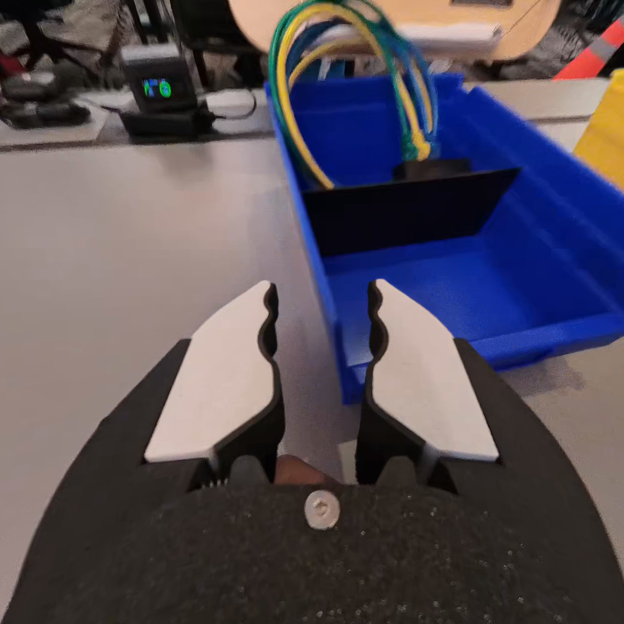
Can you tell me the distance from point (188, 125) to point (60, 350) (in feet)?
1.093

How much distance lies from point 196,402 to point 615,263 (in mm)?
264

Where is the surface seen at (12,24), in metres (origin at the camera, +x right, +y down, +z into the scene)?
(-2.364, -2.282, 2.404)

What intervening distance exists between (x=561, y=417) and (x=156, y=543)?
10.09 inches

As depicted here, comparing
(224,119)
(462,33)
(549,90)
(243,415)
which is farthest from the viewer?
(549,90)

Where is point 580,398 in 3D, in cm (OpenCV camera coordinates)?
(19.9, 6.3, 20.8)

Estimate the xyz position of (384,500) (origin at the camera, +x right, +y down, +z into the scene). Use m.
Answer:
(0.013, 0.032, 0.050)

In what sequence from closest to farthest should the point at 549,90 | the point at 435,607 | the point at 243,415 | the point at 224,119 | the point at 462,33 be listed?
the point at 435,607
the point at 243,415
the point at 462,33
the point at 224,119
the point at 549,90

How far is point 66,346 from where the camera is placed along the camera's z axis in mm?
239

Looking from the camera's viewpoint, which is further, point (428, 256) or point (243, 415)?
point (428, 256)

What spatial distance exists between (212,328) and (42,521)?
55 mm

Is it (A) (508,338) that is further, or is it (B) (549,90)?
(B) (549,90)

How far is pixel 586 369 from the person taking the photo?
8.67 inches

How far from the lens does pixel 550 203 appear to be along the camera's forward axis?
0.734ft

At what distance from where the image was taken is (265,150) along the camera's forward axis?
0.404 m

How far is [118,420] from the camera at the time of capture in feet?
0.231

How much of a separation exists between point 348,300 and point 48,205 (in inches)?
13.70

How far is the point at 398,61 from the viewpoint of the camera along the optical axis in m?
0.278

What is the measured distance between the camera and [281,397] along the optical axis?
76mm

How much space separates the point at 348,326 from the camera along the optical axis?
24.4cm

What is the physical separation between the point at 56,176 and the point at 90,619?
47.5 cm

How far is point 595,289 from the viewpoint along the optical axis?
19.8cm
